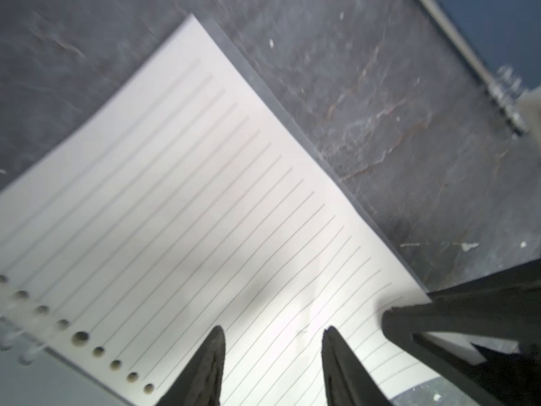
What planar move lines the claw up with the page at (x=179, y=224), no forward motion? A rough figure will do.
49 mm to the left / 28 mm up
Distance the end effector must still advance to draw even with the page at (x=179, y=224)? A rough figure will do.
36 mm
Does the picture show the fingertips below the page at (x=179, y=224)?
yes
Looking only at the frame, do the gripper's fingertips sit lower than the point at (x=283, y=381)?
no
